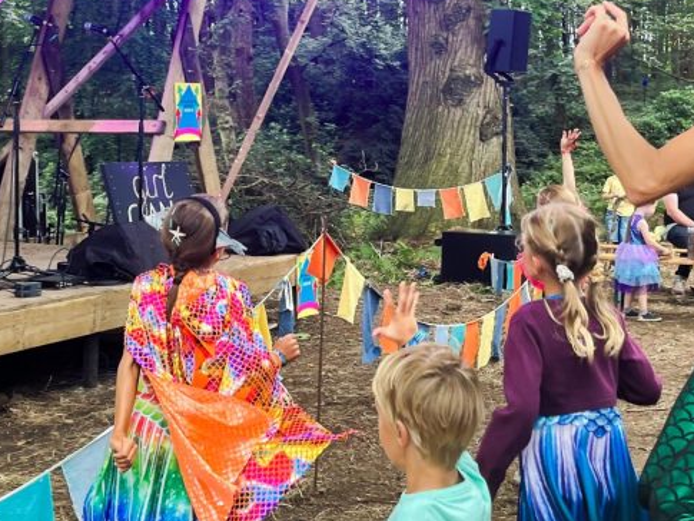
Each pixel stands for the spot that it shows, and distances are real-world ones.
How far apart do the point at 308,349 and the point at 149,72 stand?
8116 mm

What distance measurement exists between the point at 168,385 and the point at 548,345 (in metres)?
1.14

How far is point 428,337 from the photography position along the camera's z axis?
5013mm

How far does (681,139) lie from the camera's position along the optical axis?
2309mm

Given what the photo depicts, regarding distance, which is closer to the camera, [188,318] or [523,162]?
[188,318]

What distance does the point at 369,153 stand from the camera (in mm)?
18073

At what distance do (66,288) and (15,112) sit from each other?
6.72 ft

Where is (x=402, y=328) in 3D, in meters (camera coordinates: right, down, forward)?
(0.15, 0.18, 2.76)

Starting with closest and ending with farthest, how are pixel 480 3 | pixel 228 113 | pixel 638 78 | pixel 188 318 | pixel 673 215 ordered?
1. pixel 188 318
2. pixel 673 215
3. pixel 480 3
4. pixel 228 113
5. pixel 638 78

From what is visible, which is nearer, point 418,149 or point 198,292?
point 198,292

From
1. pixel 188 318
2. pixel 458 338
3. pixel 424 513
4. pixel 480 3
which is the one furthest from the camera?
pixel 480 3

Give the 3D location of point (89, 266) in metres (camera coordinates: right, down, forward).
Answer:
(-1.74, 0.04, 7.66)

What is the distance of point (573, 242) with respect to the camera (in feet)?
9.21

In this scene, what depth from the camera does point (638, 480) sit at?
2852 millimetres

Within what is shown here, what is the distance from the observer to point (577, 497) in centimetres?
275

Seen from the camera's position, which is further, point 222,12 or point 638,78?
point 638,78

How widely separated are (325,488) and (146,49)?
11442 millimetres

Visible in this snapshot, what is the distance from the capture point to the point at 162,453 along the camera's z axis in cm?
318

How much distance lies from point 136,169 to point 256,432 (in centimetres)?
580

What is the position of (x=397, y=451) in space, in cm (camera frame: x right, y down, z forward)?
(11, 40, 225)

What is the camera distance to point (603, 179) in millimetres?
19734

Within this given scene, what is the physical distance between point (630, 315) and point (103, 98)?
8.84 m

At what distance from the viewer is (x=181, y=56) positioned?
361 inches
